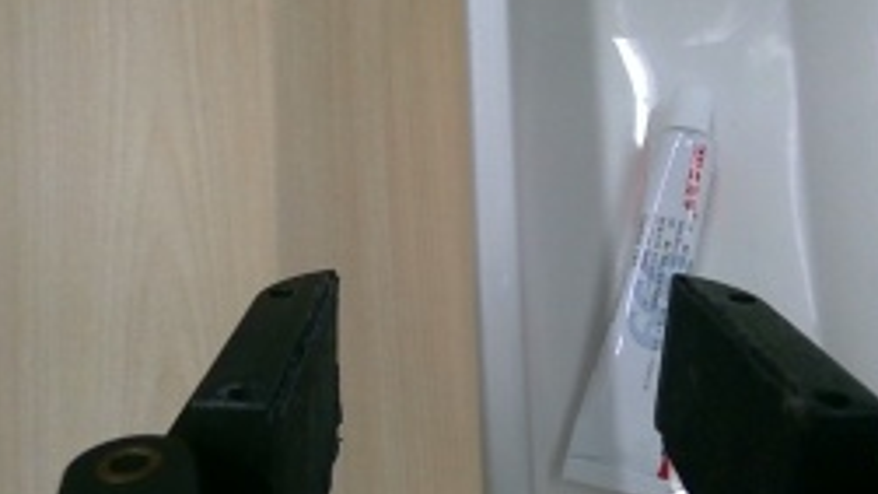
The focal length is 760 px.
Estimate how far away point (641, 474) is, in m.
0.257
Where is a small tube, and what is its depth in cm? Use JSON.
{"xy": [613, 457], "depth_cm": 25.7}
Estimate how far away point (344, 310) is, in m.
0.260
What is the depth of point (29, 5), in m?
0.262
